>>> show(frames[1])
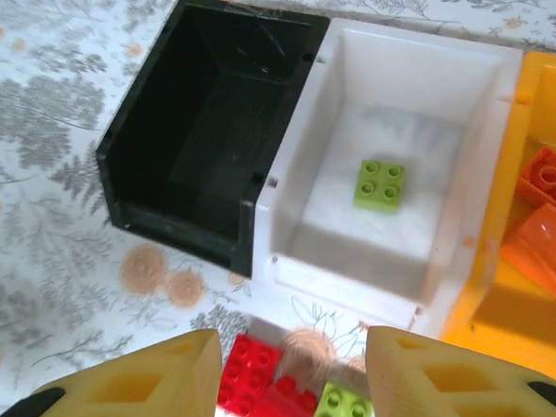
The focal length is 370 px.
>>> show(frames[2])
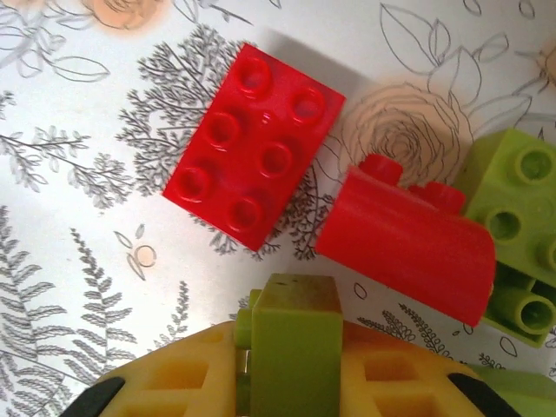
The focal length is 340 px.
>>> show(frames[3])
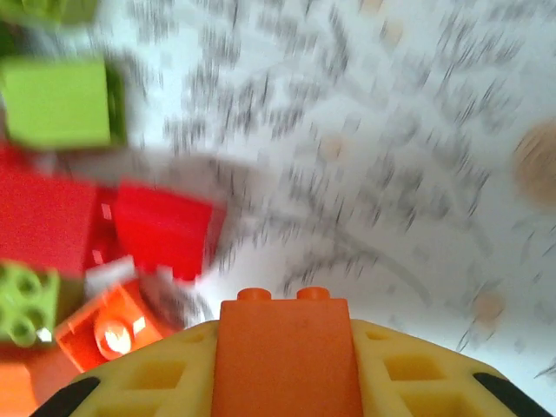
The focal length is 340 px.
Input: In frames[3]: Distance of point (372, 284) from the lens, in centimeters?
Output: It's 14.2 centimetres away.
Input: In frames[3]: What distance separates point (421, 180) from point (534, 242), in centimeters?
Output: I'd say 5.5 centimetres.
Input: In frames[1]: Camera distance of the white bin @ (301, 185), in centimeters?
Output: Maybe 25.6 centimetres.
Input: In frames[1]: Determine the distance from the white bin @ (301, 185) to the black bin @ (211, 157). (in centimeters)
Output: roughly 9.9 centimetres
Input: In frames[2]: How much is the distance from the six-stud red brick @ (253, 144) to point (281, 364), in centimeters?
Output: 5.4 centimetres or so.
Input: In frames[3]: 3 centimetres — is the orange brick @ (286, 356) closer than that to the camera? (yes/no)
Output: no
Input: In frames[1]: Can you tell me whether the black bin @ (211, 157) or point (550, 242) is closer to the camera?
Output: Point (550, 242), I think.
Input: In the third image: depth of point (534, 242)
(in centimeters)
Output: 14.2 centimetres from the camera.
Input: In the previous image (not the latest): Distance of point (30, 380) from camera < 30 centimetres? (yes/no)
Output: yes
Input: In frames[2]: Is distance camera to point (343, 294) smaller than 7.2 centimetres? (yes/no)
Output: no
